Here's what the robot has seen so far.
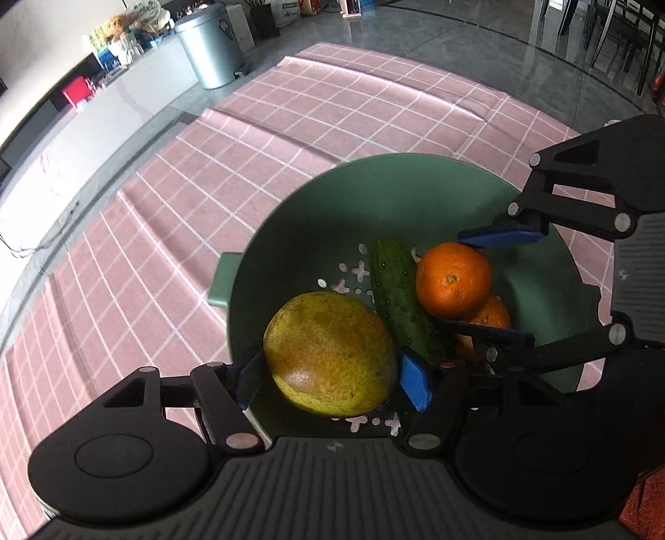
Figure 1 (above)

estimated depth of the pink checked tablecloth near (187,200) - 30.8 cm.
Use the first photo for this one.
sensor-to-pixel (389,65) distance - 37.8 cm.
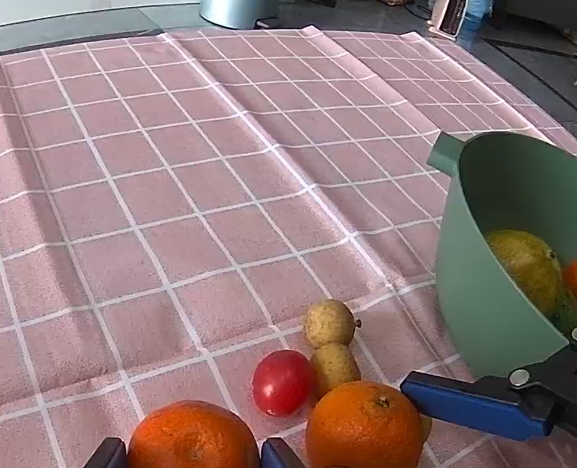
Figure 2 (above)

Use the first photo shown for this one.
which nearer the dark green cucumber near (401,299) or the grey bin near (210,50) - The dark green cucumber.
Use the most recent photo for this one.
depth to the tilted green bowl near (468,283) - 23.8 cm.
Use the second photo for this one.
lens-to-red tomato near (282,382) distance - 21.4 cm.
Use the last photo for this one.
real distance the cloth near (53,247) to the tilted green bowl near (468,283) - 20.7 cm.
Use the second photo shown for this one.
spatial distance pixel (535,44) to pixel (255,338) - 302.7 cm.
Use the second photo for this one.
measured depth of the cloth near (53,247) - 25.8 cm.
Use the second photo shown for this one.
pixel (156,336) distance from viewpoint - 23.8 cm.
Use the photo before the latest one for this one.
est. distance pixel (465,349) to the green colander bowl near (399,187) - 11.4 cm.
